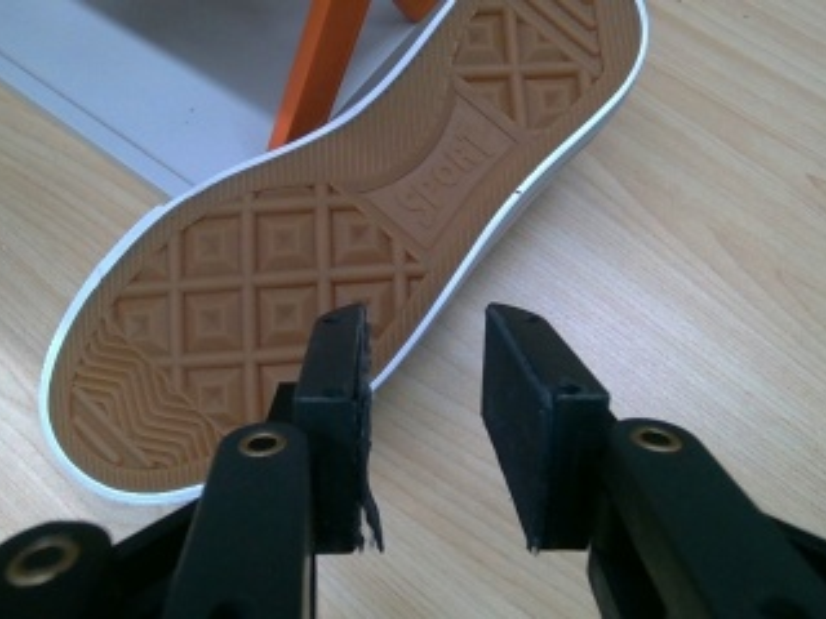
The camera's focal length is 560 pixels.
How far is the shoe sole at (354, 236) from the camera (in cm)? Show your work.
Actual span ≈ 7.4 cm
Endpoints: (290, 145), (422, 332)
Span in the image = √((422 - 290)² + (332 - 145)²) = 229 px
Distance from the camera = focal length × actual span / span in the image = 560 × 7.4 / 229 = 18.1 cm
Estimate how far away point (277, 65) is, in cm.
25.7
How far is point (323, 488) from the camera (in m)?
0.077
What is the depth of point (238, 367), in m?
0.178
